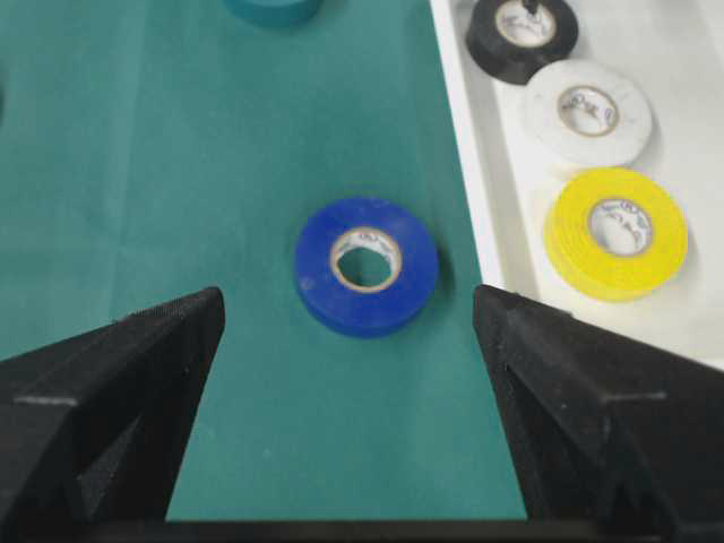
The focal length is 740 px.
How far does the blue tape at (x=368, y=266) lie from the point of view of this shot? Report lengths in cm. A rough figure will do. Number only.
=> 39
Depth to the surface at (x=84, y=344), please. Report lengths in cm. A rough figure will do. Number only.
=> 11
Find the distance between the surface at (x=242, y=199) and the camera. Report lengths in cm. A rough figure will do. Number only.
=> 40
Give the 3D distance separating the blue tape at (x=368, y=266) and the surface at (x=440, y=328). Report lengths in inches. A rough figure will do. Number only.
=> 2
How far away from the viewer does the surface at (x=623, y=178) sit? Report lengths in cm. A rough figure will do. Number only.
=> 41
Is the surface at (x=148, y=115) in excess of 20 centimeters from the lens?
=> Yep.
